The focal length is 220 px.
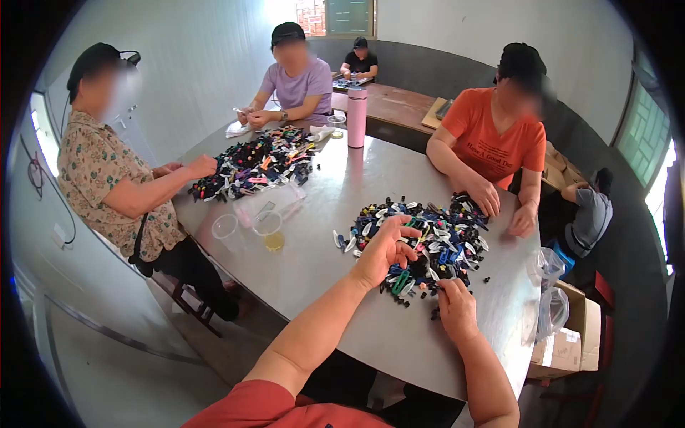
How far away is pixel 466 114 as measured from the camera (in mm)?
644

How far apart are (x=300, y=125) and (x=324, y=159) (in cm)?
32.9

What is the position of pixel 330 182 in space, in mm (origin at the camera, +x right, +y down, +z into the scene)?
(-54, -103, 662)

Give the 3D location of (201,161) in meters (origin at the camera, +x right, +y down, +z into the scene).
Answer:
(-0.459, -0.173, 0.562)

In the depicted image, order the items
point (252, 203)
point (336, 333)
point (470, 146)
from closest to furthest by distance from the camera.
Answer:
1. point (336, 333)
2. point (252, 203)
3. point (470, 146)

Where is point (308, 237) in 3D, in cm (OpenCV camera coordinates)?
(-9.5, 5.1, 52.2)

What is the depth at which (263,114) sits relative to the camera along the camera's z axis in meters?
0.794

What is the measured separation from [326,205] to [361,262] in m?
0.268

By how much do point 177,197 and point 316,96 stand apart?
0.784 meters

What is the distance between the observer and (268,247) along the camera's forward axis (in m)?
0.506

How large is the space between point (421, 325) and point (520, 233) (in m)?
0.363

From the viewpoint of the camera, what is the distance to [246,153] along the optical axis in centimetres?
70.8

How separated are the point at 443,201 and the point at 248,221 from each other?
553 millimetres

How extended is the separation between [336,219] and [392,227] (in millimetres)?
237

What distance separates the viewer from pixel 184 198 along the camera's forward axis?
24.85 inches

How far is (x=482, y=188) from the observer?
54.0 cm

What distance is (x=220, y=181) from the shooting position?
0.659 m

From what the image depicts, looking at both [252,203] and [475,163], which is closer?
[252,203]

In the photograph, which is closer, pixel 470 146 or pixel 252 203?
pixel 252 203

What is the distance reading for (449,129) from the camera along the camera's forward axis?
2.265 feet

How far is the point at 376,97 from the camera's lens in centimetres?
183.0

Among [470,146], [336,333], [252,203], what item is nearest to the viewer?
[336,333]

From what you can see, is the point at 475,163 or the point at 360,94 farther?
the point at 475,163
